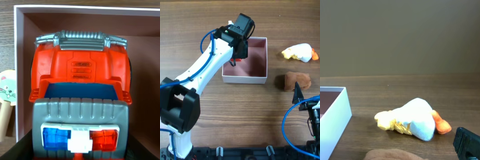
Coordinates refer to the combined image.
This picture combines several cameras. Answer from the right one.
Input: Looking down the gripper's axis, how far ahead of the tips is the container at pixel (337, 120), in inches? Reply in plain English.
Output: For the fingertips to be even with the container at pixel (337, 120), the arm must advance 7.3 in.
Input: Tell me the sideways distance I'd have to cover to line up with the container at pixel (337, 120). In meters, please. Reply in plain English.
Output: To be in line with the container at pixel (337, 120), the fingertips should slide 0.113 m to the left.
